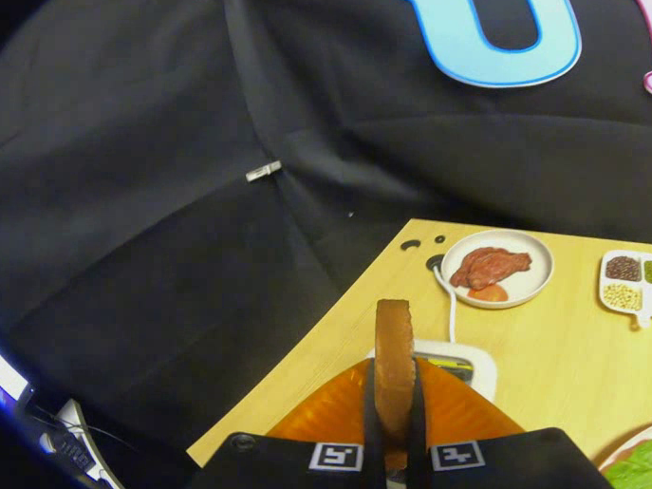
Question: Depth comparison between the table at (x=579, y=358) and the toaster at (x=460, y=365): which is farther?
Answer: the table

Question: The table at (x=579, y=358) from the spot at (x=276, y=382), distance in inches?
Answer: 18.6 inches

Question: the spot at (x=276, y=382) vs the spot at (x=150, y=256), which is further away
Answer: the spot at (x=150, y=256)

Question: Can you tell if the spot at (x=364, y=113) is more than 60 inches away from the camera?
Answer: no

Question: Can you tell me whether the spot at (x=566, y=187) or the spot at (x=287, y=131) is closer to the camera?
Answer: the spot at (x=566, y=187)

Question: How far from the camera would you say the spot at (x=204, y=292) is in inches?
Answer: 28.4 inches

